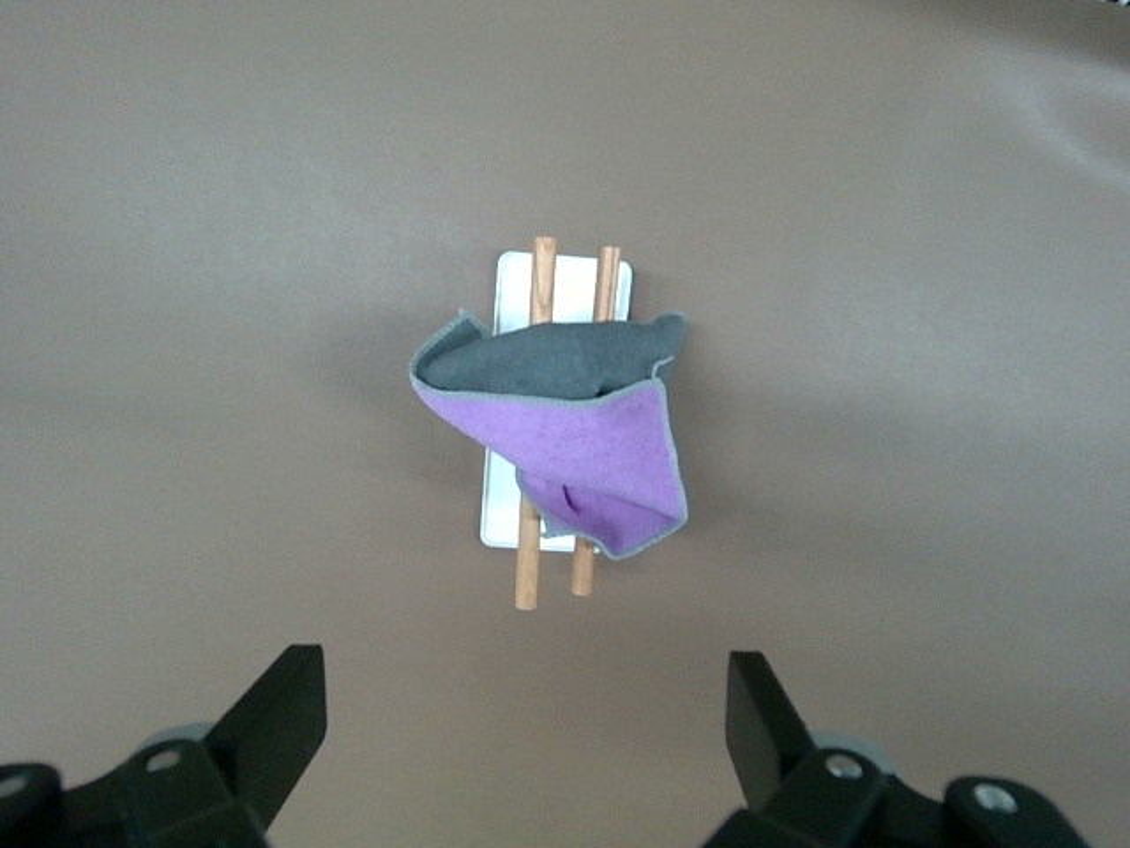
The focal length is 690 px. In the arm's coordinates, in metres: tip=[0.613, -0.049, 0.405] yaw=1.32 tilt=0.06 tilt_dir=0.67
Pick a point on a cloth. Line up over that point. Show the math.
Cloth: at (567, 398)
Going straight down, the gripper lands at: (533, 477)
Offset right in the image ≈ 0.021 m
Offset up in the image ≈ 0.051 m
Image right, in the arm's axes = (cos(yaw), sin(yaw)) = (cos(1.32), sin(1.32)) = (0.248, 0.969)
Image up, in the arm's axes = (-sin(yaw), cos(yaw)) = (-0.969, 0.248)
Move = offset right × image right + offset up × image up = 0.021 × (0.248, 0.969) + 0.051 × (-0.969, 0.248) = (-0.044, 0.033) m
Target = tip + move = (0.613, -0.049) + (-0.044, 0.033) = (0.569, -0.016) m
Distance to move = √((-0.044)² + 0.033²) = 0.055 m
Lined up before moving (within 0.02 m)? 0.055 ≥ 0.02, so no
